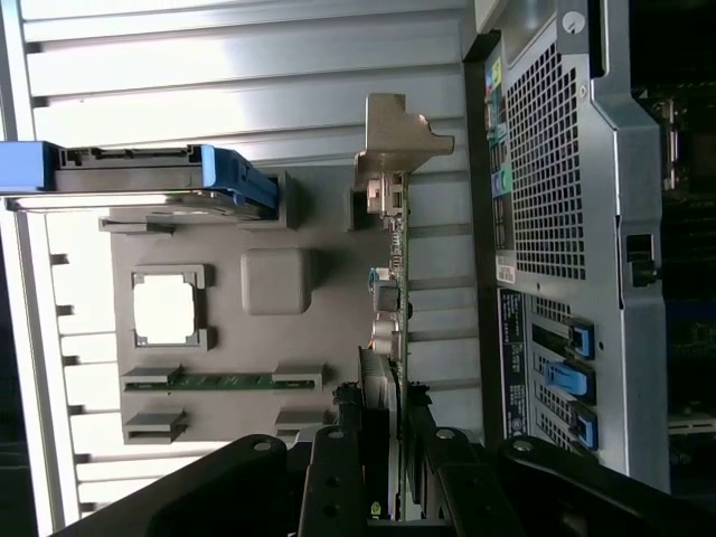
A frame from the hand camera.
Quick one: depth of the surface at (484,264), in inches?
12.5 in.
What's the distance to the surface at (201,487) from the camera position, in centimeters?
8.4 cm.
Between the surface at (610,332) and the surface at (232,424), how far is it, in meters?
0.272 m.
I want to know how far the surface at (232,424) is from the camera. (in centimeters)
33.8 cm.
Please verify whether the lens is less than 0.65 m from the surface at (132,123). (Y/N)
Y.
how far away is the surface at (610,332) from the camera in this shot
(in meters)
0.175 m.
